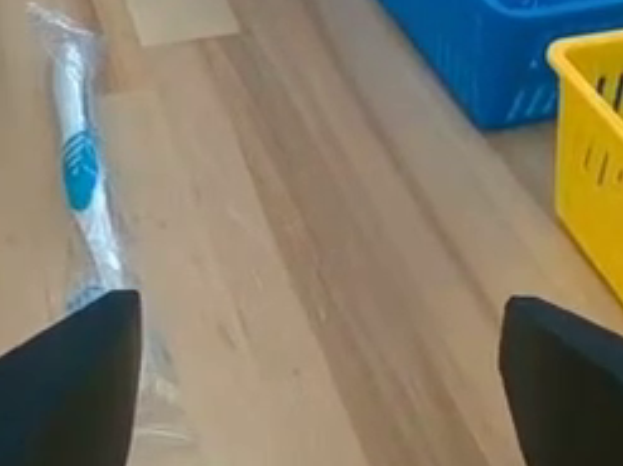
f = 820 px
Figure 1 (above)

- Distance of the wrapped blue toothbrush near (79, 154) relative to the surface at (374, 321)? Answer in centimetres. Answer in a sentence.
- The real-world distance between the surface at (374, 321) and the wrapped blue toothbrush near (79, 154) is approximately 10.5 cm.
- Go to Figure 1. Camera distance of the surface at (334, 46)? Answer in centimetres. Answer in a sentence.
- The surface at (334, 46) lies at roughly 32.5 cm from the camera.
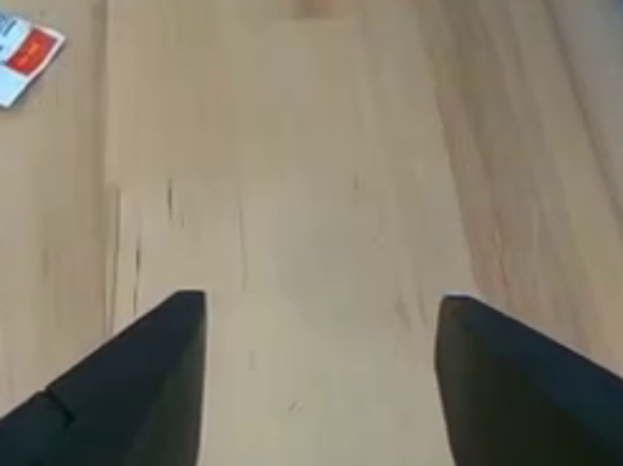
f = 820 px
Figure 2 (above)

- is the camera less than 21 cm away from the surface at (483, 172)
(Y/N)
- N
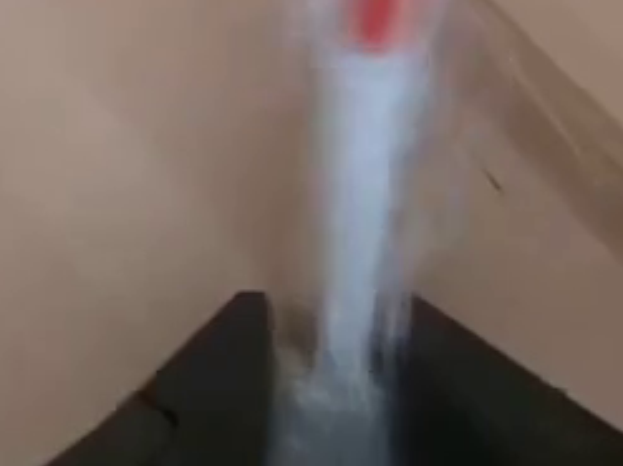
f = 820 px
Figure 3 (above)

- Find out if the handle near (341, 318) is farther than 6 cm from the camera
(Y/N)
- Y
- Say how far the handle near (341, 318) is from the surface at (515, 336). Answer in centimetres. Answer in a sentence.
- The distance of the handle near (341, 318) from the surface at (515, 336) is about 2.3 cm.
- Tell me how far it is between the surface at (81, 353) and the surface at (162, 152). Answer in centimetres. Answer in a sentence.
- The vector from the surface at (81, 353) to the surface at (162, 152) has a length of 2.9 cm.
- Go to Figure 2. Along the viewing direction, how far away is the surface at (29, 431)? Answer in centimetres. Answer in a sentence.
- The range from the camera to the surface at (29, 431) is 6.8 cm.
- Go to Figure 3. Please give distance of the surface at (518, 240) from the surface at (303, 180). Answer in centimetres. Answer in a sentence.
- Measured in 3D, the distance from the surface at (518, 240) to the surface at (303, 180) is 2.9 cm.
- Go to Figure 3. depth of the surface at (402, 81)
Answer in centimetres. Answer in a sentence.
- Relative to the camera, the surface at (402, 81) sits at a depth of 10.7 cm.
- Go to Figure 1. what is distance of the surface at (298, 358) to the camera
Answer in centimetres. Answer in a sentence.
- The surface at (298, 358) has a depth from the camera of 22.4 cm.
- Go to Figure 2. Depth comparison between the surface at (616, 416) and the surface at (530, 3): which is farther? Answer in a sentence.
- Of the surface at (616, 416) and the surface at (530, 3), the one sitting further away is the surface at (530, 3).
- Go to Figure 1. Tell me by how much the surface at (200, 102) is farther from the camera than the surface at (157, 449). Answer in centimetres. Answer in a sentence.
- The difference in camera distance, the surface at (200, 102) minus the surface at (157, 449), is 9.4 cm.
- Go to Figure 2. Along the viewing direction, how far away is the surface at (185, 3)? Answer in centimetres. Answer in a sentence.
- The surface at (185, 3) is at a depth of 30.1 cm.
